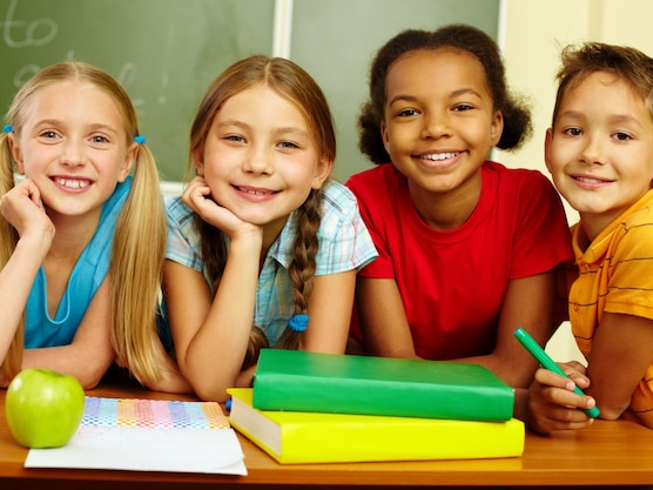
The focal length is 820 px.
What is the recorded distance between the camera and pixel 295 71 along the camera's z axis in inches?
56.8

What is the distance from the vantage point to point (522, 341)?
39.2 inches

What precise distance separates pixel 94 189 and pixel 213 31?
1641mm

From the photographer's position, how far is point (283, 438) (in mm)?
849

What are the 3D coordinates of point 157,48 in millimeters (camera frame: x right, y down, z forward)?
(-591, -688, 2869)

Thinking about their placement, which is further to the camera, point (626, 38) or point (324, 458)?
point (626, 38)

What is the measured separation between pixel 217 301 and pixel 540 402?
1.68ft

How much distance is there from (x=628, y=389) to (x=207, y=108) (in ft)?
2.73

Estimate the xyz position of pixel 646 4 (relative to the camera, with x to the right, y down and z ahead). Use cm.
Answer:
(121, -91, 310)

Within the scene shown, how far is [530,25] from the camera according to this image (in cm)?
314

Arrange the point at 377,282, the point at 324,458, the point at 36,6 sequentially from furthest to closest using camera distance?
1. the point at 36,6
2. the point at 377,282
3. the point at 324,458

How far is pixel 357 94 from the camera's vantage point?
2995 mm

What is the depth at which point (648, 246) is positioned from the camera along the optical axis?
1.25 metres

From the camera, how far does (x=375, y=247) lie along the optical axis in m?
1.58

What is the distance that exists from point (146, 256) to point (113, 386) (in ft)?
0.75

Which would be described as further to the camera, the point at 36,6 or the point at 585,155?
the point at 36,6

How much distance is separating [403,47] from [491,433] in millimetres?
1017

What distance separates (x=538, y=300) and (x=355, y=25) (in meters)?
1.72

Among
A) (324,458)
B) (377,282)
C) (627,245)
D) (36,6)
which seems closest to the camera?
(324,458)

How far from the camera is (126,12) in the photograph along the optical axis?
2833 millimetres

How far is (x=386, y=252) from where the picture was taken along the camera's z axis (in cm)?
165

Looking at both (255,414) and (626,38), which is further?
(626,38)

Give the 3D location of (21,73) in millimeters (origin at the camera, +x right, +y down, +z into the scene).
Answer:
(-1042, -586, 2793)
